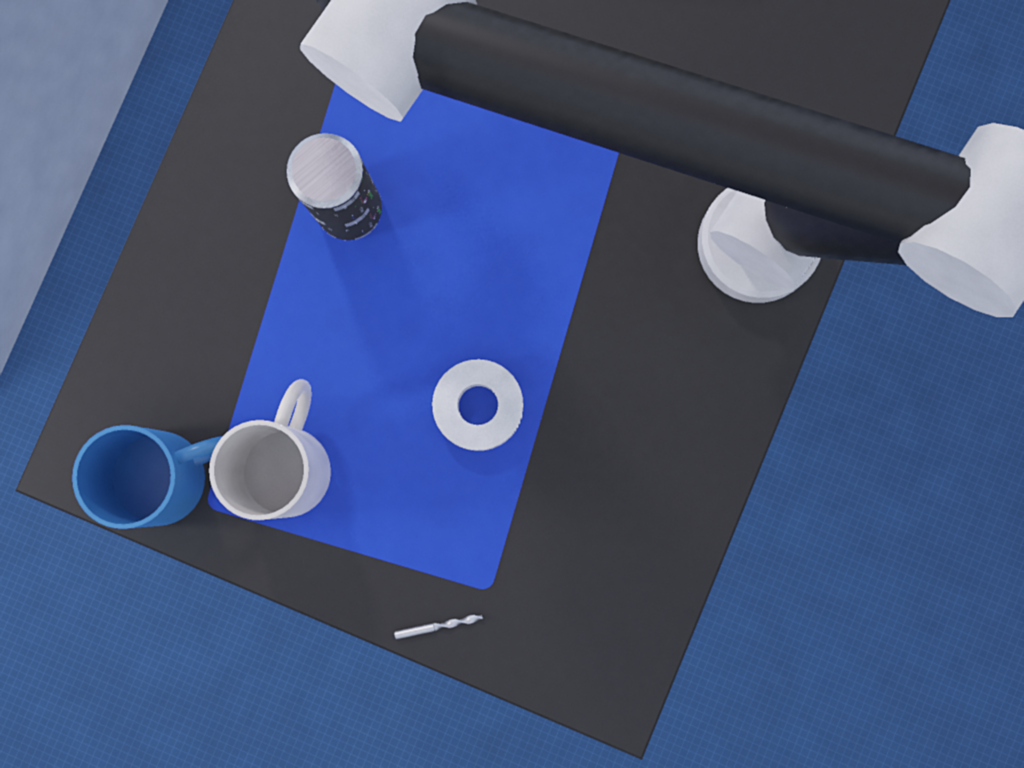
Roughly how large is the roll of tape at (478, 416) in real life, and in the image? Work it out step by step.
True span ≈ 6.9 cm
Edges: (478, 360), (478, 450)
Span in pixels = 450 - 360 = 90 px
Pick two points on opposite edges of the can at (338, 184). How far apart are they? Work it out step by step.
True span ≈ 5.0 cm
Edges: (306, 207), (365, 167)
Span in pixels = √((365 - 306)² + (207 - 167)²) = 71 px
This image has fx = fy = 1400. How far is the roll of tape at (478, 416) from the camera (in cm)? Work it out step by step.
Depth = focal length · true span / span in pixels = 1400 · 6.9 / 90 = 107.3 cm
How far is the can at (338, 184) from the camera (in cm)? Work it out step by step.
Depth = focal length · true span / span in pixels = 1400 · 5.0 / 71 = 98.6 cm
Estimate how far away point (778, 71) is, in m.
1.113
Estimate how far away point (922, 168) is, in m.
0.734
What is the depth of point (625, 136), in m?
0.762
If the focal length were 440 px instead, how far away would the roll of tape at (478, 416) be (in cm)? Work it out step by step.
Depth = focal length · true span / span in pixels = 440 · 6.9 / 90 = 33.7 cm
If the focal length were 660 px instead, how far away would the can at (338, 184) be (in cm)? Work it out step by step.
Depth = focal length · true span / span in pixels = 660 · 5.0 / 71 = 46.5 cm
